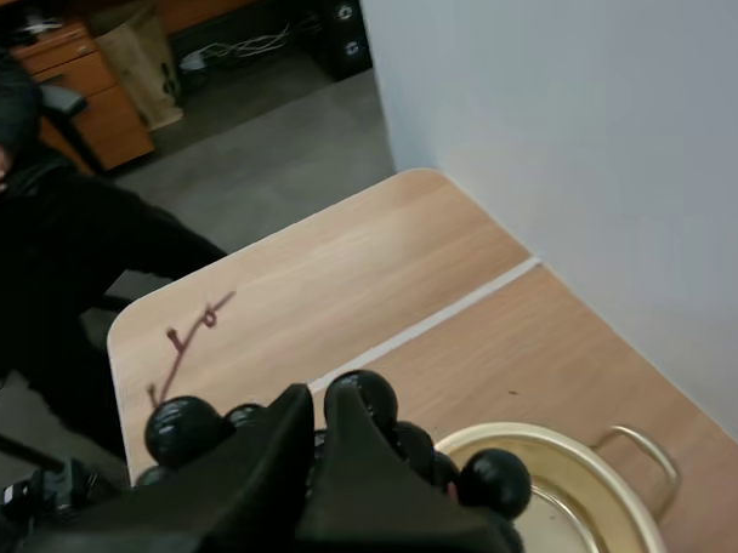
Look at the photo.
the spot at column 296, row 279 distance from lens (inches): 21.4
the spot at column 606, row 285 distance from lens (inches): 16.4
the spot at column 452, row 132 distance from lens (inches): 21.3
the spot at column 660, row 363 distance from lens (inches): 15.8
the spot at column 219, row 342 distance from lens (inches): 19.9
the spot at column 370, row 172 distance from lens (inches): 68.5
